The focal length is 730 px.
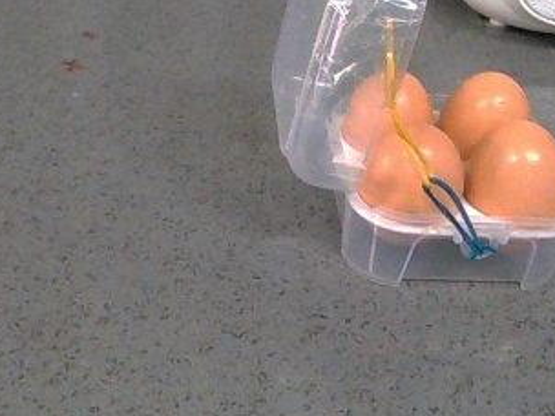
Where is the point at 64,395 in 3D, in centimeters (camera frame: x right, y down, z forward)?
(-7.4, 6.5, 25.2)

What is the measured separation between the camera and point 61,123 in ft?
1.30

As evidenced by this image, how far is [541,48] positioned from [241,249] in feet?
1.07

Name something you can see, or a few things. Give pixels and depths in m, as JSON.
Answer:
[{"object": "box", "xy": [459, 250], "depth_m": 0.306}]

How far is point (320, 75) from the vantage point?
0.27 meters

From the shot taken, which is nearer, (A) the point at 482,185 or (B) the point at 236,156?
(A) the point at 482,185

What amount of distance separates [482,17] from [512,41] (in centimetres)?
4.3

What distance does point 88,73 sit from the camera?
0.45m

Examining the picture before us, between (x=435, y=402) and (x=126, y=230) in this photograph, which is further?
(x=126, y=230)

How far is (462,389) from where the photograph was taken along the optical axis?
0.27 meters

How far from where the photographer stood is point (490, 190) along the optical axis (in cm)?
30.4

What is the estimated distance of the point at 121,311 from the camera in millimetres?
286

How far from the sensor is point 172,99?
428 mm

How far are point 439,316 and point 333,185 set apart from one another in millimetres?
68

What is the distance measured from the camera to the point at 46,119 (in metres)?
0.40

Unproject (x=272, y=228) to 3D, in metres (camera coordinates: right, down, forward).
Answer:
(-0.003, 0.009, 0.338)

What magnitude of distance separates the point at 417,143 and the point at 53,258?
15.8cm

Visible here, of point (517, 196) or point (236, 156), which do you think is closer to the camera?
point (517, 196)
